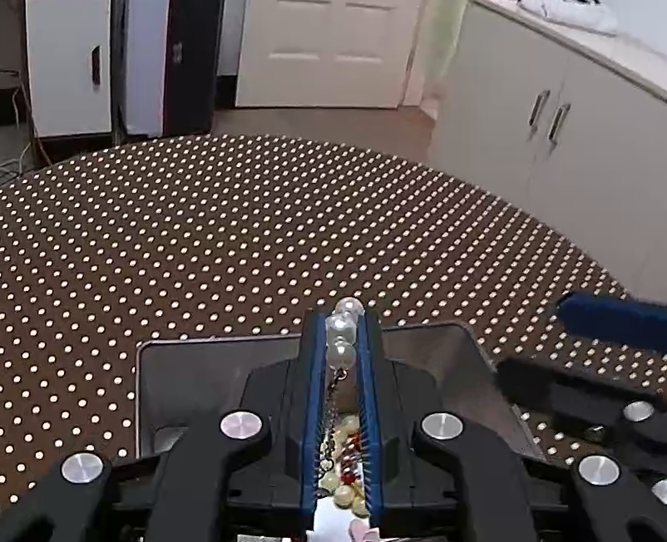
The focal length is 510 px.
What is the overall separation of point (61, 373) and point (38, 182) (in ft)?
0.654

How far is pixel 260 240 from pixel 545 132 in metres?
0.944

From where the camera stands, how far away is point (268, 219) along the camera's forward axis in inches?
15.03

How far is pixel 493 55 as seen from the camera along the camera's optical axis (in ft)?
3.820

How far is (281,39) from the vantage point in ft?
6.600

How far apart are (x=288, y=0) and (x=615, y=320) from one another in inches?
82.52

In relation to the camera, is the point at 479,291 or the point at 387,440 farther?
the point at 479,291

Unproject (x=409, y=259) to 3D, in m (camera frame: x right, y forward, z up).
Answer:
(0.056, 0.373, 0.008)

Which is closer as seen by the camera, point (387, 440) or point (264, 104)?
point (387, 440)

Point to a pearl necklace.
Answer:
(343, 328)

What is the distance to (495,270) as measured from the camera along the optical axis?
1.241ft

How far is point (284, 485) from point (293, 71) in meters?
2.259

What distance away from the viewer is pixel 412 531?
7.2cm

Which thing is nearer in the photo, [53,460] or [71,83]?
[53,460]

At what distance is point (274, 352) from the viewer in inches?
8.23

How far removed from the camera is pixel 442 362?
240 millimetres

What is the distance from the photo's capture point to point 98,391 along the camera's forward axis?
24.4 cm

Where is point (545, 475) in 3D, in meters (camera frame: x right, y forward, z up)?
(0.035, 0.076, -0.036)

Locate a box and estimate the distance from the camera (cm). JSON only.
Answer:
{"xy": [456, 354], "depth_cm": 23.4}
